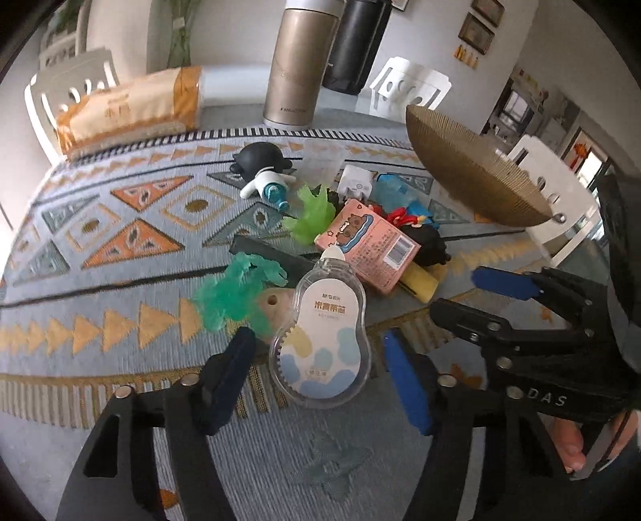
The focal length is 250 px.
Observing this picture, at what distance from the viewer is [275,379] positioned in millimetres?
106

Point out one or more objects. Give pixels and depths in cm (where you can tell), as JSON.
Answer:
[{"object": "pink box", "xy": [369, 247], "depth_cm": 14.9}, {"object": "clear correction-tape dispenser", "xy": [323, 335]}, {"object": "black-headed figurine", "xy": [263, 170], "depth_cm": 18.0}, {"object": "woven brown basket", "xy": [473, 172], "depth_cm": 20.1}]

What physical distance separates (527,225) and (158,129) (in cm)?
46.1

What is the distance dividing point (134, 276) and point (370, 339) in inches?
6.05

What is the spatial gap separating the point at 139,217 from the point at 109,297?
0.071 metres

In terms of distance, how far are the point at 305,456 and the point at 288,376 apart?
44 millimetres

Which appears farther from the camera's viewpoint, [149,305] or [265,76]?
[265,76]

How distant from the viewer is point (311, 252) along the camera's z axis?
0.170 m

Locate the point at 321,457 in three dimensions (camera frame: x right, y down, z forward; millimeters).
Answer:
(2, 93, 94)

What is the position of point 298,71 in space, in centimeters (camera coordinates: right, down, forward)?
(-2.3, -23.4, 22.4)

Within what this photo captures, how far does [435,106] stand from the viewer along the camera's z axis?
59.6 centimetres

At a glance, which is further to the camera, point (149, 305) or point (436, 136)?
point (436, 136)

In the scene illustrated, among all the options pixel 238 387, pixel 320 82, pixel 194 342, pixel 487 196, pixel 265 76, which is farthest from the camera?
pixel 265 76

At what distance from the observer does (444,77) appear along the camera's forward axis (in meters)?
0.538

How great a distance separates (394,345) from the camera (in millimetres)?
101

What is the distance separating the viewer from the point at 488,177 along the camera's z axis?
0.190 m

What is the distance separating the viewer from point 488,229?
0.265 m

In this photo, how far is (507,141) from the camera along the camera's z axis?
2.879 meters
